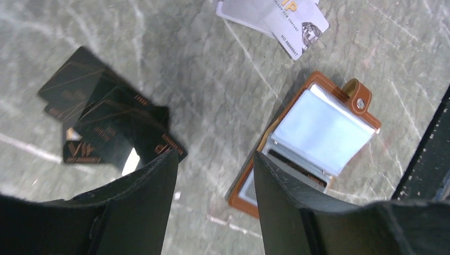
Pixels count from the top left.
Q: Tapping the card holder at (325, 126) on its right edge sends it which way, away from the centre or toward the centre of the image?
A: toward the centre
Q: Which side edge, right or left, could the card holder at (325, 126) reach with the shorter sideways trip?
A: right
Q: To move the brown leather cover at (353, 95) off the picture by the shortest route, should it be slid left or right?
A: right
